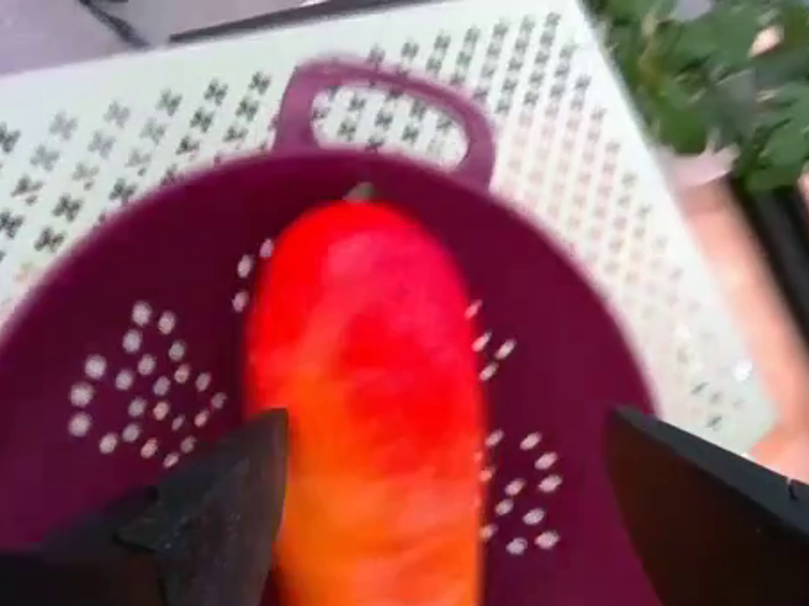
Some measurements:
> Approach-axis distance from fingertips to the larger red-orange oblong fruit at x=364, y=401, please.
0.9 cm
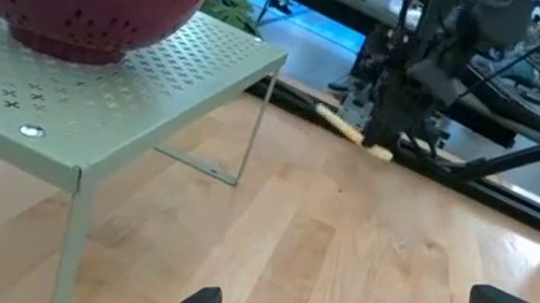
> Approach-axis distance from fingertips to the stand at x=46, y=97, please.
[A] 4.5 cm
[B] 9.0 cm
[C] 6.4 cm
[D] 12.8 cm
D
